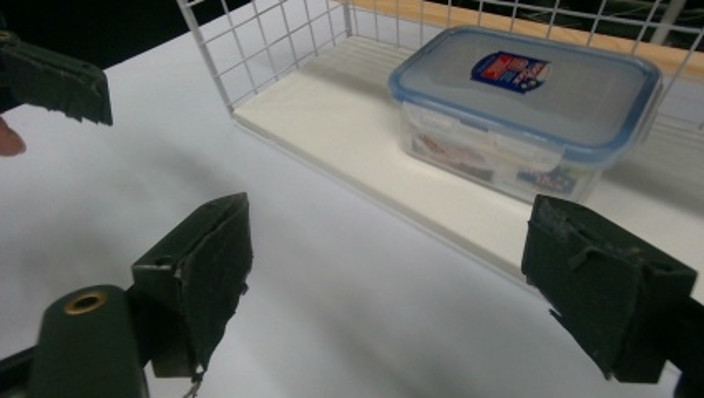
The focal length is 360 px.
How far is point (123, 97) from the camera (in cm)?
36.8
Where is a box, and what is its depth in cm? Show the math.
Pixel: (522, 108)
Edge pixels: (391, 93), (639, 140)
Span in pixels = sqrt((639 - 391)^2 + (140 - 93)^2) = 252 px
Physical span: about 11.8 cm
Distance from the camera = focal length * physical span / span in pixels = 360 * 11.8 / 252 = 16.9 cm
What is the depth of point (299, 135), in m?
0.27
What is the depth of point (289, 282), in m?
0.20
